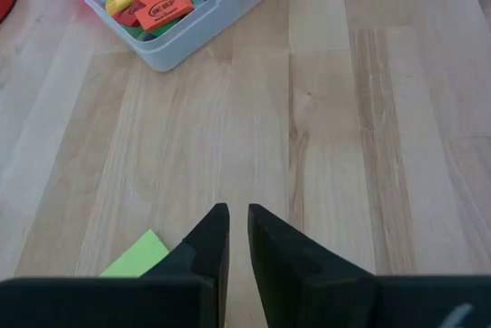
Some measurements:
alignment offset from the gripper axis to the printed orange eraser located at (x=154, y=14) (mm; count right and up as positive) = (-61, +93)
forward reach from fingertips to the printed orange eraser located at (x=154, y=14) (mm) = 187
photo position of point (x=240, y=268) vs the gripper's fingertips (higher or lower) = lower
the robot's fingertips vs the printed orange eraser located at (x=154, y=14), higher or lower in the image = lower
